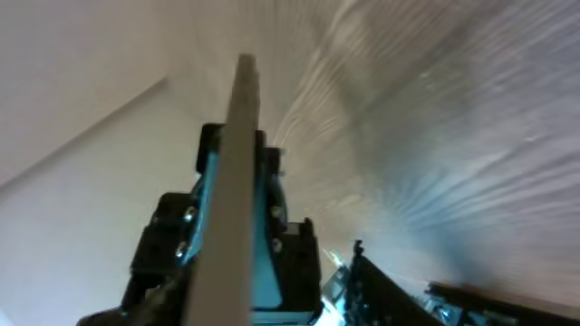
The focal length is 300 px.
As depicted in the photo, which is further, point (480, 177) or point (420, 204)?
point (420, 204)

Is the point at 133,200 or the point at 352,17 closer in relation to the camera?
the point at 352,17

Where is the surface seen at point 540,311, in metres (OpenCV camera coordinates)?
(0.279, 0.165, 0.321)

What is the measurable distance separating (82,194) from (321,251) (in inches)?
27.54

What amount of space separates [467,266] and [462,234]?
0.070 metres

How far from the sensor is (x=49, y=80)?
563 millimetres

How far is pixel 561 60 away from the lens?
15.4 cm

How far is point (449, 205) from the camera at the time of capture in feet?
1.008

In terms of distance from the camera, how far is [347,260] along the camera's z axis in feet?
2.635

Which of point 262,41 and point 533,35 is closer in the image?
point 533,35

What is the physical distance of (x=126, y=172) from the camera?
83.6 cm

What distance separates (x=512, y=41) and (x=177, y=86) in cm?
81.0

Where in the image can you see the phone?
[232, 181]

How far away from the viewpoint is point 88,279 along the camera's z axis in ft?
2.492

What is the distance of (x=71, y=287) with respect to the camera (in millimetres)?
747

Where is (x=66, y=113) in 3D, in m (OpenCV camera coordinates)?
(-0.505, -0.110, 0.666)

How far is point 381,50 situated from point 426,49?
0.038 metres

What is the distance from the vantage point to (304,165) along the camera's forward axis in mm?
530
